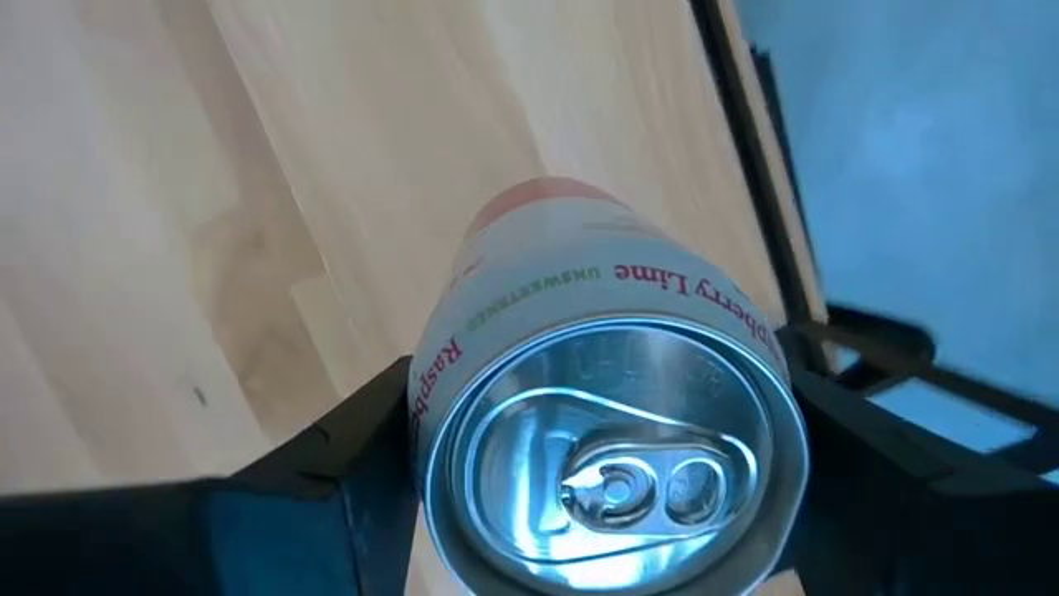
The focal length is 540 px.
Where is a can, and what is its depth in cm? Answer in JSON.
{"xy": [611, 432], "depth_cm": 7.1}
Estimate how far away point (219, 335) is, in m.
0.290
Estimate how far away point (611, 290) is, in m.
0.068
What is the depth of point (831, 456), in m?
0.071
